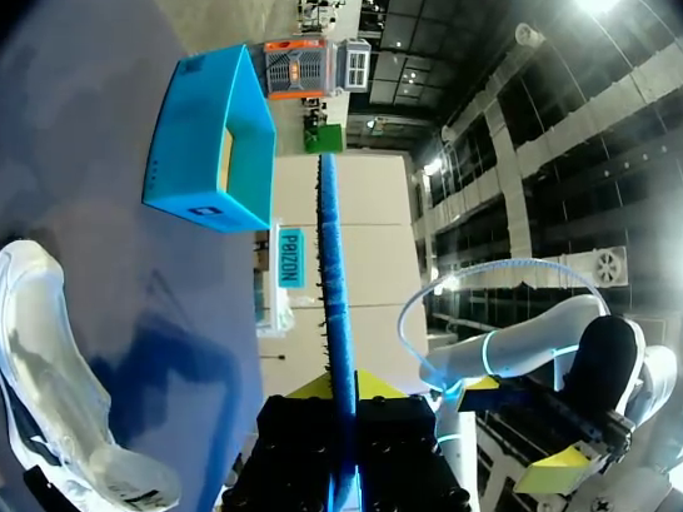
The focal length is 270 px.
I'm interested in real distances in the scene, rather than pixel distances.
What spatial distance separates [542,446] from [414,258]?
4884 millimetres

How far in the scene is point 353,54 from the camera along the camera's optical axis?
231.7 centimetres

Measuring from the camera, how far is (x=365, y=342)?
7.161ft

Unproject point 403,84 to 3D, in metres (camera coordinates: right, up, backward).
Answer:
(1.761, 5.057, -6.435)

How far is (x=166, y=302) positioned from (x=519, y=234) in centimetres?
563.6

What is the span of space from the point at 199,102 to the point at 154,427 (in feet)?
1.728

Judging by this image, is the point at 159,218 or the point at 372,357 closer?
the point at 159,218

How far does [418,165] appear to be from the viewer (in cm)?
763.3

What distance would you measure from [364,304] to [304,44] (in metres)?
2.808

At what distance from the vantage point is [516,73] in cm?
389.1

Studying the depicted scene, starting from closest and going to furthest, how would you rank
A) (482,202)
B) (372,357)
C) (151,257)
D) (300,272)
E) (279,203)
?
(151,257)
(300,272)
(372,357)
(279,203)
(482,202)

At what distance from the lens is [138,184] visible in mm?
306

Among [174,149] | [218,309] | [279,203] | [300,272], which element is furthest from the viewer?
[279,203]

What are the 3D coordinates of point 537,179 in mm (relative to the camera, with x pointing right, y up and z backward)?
(3996, 1636, -4187)

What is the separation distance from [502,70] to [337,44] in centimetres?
477.6

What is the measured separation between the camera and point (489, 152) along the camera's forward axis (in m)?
5.440

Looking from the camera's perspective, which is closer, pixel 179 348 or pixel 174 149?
pixel 174 149

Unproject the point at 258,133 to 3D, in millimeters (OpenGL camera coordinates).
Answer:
(-245, 362, -693)

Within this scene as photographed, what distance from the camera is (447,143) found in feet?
22.775

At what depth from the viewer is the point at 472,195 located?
5.943m

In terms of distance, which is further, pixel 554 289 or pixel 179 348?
pixel 554 289

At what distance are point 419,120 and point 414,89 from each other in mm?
1051

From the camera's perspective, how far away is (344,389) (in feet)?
0.269
